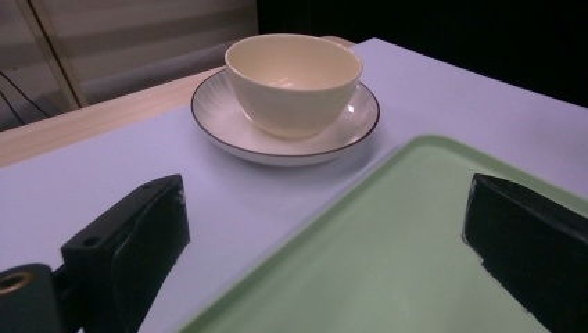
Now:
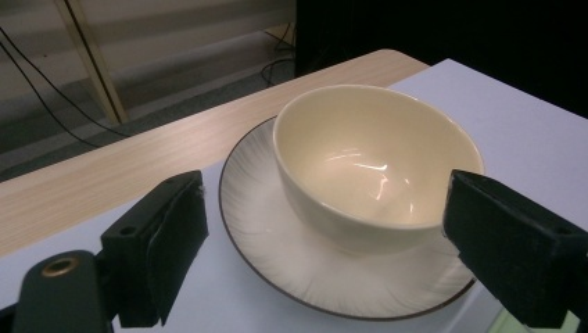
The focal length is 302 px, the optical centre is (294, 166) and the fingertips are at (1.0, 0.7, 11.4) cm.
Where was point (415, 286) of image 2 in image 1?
[338, 140]
